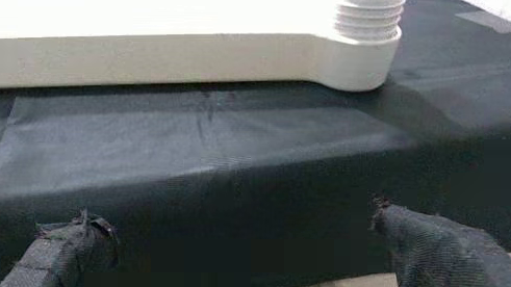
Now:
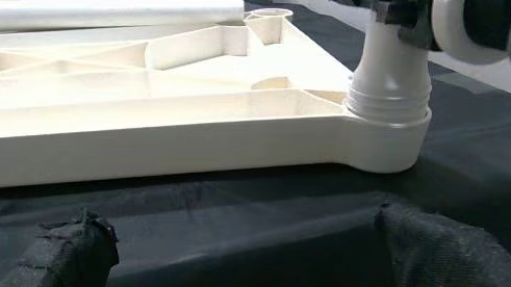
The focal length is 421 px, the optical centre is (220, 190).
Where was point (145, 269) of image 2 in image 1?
[155, 179]
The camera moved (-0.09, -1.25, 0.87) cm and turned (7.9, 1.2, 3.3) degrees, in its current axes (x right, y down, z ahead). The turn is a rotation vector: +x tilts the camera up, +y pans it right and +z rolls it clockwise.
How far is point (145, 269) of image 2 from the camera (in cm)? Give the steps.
Match in image 1: (155, 179)
Lens distortion: small
Without the rotation = (155, 179) rotated by (-7.9, -1.2, -3.3) degrees = (147, 241)
Shift in y = 241 - 269 = -28 px
Pixels from centre = 241 - 190 = 51 px
Depth = (focal length × move down - pixels from centre × move ahead) / shift = (421 × (-1.25) - 51 × 0.87) / (-28) = (-526.25 - 44.37) / (-28) = -570.62 / (-28) = 20.4 cm
